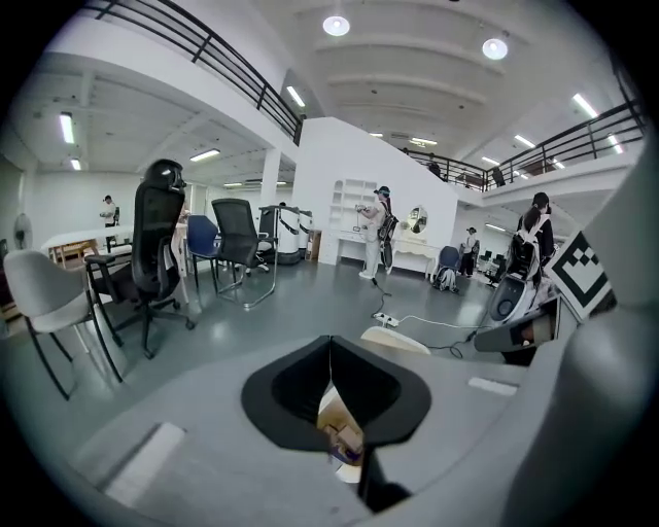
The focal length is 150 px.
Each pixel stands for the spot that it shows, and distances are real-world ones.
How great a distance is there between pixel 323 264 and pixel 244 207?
7.548 feet

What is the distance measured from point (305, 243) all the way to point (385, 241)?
5.720 feet

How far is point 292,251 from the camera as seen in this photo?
114.73 inches

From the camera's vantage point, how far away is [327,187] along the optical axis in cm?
353.5

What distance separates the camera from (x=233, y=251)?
54.44 inches

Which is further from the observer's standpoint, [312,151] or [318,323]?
[312,151]

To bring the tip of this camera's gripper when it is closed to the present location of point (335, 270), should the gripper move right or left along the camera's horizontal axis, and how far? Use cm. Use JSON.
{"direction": "right", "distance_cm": 12.2}

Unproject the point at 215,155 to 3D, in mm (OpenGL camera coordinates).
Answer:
(-3252, 3005, -3410)

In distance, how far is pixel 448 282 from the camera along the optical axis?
2.531m

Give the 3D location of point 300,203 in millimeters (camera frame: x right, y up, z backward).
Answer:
(-718, 1441, -3802)

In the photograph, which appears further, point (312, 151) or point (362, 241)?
point (312, 151)

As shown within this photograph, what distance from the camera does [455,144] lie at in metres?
5.222

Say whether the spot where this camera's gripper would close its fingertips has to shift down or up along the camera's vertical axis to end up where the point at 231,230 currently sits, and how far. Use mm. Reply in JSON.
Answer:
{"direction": "up", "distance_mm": 339}

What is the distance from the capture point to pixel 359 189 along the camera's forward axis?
335.2 cm

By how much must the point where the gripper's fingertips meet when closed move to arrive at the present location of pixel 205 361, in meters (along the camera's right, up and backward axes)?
(-0.766, -0.579, -0.597)

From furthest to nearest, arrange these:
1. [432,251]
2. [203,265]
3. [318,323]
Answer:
[432,251] > [203,265] > [318,323]

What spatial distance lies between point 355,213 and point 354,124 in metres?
6.123

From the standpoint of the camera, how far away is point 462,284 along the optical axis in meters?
3.051

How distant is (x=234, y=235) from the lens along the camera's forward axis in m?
1.369

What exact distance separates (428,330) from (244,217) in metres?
2.034

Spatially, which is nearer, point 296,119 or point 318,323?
point 318,323

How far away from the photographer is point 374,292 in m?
2.132

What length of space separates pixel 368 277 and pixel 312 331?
1789mm

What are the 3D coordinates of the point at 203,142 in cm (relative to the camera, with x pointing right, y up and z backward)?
(-296.5, 278.7, -255.2)

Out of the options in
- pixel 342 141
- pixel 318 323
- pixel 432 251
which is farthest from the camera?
pixel 342 141

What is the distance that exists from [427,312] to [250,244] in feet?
7.028

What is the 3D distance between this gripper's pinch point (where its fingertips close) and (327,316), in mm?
1433
